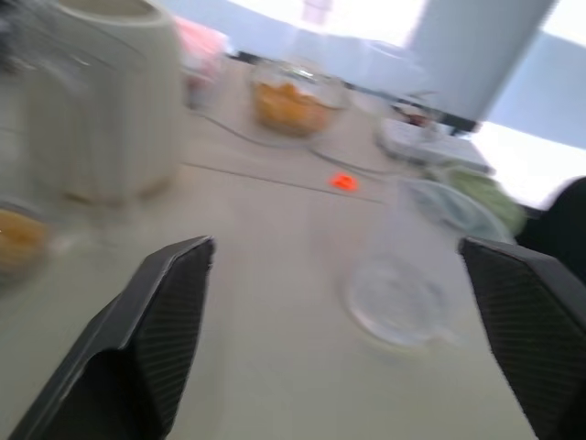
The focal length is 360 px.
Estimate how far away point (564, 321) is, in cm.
6.2
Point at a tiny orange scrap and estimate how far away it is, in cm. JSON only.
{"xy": [344, 182], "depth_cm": 46.6}
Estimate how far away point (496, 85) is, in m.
0.896
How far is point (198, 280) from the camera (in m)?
0.085
